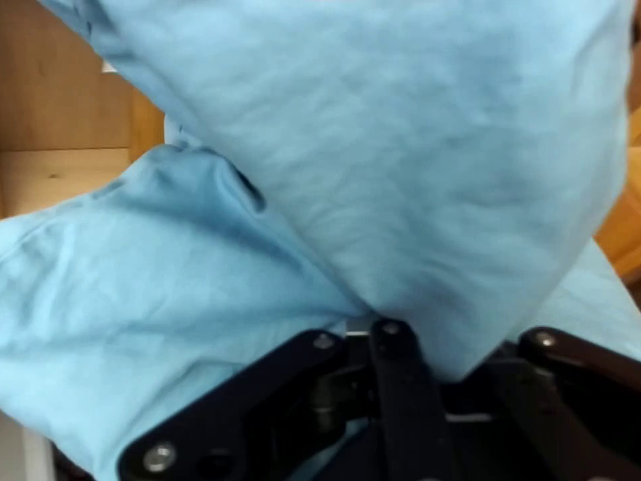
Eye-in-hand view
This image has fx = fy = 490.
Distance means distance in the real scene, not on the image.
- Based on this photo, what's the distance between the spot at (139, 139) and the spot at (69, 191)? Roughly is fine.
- Roughly 21 cm.
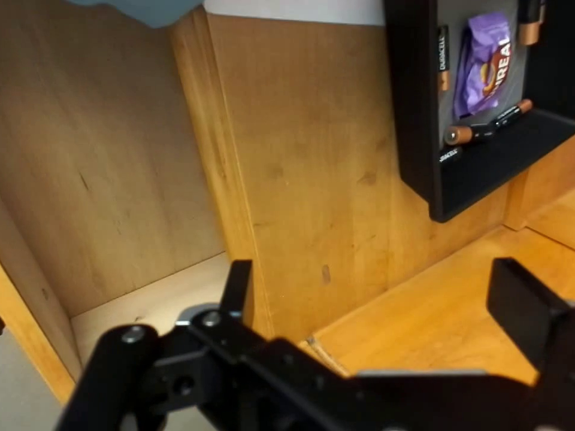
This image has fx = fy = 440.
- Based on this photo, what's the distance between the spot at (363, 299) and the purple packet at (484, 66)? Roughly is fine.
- Roughly 21 cm.
